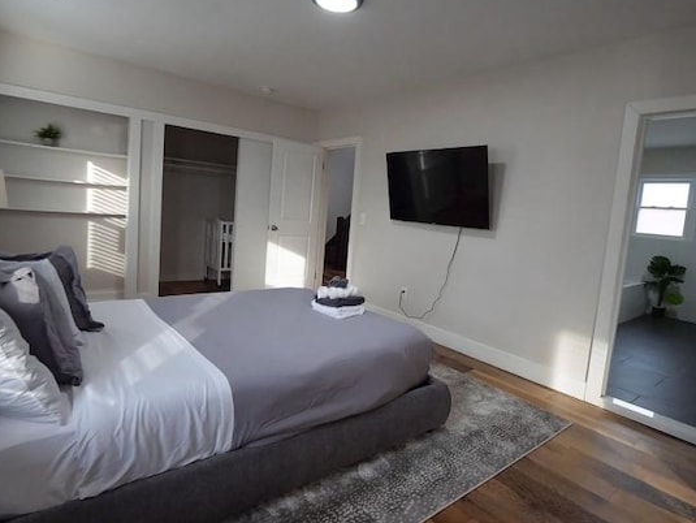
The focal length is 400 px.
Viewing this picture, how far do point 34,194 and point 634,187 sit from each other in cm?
506

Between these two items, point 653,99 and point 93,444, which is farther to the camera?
point 653,99

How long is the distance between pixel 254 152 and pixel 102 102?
1.57 m

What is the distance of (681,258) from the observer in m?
5.59

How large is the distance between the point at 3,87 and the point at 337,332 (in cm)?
363

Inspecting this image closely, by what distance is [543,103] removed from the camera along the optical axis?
10.00ft

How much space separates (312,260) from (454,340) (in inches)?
93.4

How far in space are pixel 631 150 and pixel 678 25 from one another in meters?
0.75

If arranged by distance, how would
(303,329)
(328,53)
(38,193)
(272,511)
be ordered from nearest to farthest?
(272,511)
(303,329)
(328,53)
(38,193)

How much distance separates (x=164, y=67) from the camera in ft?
13.1

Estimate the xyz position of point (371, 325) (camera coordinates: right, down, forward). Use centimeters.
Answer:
(14, 37, 234)

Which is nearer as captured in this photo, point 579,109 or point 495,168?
point 579,109

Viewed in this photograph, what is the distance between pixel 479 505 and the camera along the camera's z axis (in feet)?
5.83

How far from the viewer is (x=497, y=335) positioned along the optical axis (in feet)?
11.2

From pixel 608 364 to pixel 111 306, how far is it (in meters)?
3.30

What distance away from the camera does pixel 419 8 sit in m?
2.45

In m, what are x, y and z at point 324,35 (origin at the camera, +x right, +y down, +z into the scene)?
(-0.17, -1.66, 2.94)

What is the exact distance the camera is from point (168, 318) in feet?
7.68

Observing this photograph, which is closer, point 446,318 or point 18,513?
point 18,513

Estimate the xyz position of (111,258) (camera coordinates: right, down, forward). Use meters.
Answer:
(-2.47, -0.04, 4.34)

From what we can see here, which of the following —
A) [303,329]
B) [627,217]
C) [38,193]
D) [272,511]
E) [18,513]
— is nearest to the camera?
[18,513]

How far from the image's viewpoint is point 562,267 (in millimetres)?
2973

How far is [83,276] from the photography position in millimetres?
4262
